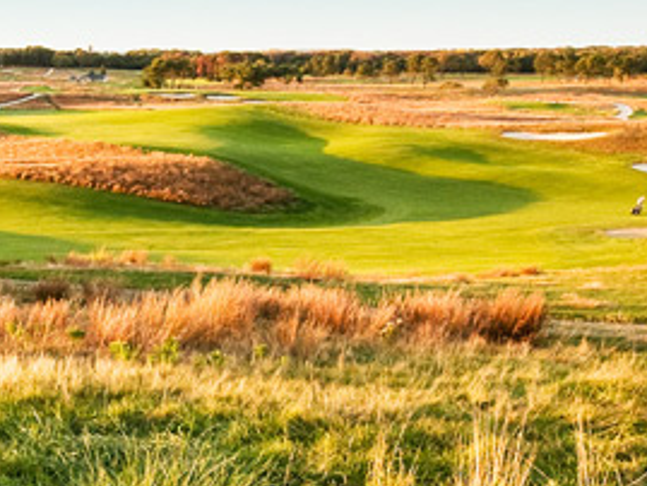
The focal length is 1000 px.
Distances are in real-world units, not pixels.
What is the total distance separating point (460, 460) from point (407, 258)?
27518 mm

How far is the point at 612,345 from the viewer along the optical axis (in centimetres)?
1562

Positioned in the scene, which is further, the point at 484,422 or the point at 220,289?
the point at 220,289

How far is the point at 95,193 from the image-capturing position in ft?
154

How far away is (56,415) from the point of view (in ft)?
24.4

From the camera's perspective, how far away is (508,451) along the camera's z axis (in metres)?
7.53

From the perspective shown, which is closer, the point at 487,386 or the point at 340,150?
the point at 487,386

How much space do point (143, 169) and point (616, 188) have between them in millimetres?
25753

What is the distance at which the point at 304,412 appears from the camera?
8092mm

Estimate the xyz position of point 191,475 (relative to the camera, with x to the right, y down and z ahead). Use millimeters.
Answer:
(-784, 1381, 5864)

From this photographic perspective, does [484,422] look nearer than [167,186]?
Yes

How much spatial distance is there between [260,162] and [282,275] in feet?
116

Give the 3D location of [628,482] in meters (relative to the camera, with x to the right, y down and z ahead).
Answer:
(2.10, 1.66, 7.18)

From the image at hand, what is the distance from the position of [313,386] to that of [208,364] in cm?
172

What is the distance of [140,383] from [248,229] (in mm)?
33773

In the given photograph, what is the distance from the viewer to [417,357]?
12.8 m

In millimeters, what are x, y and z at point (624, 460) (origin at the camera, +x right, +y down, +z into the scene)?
(2226, 1633, 7742)

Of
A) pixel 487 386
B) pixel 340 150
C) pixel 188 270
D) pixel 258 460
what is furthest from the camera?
pixel 340 150

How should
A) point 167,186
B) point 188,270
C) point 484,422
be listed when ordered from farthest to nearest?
1. point 167,186
2. point 188,270
3. point 484,422

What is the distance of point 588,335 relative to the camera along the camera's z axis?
17.0 meters

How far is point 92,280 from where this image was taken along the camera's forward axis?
21.8 m

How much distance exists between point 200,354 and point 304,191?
136 ft

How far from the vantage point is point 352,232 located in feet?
136
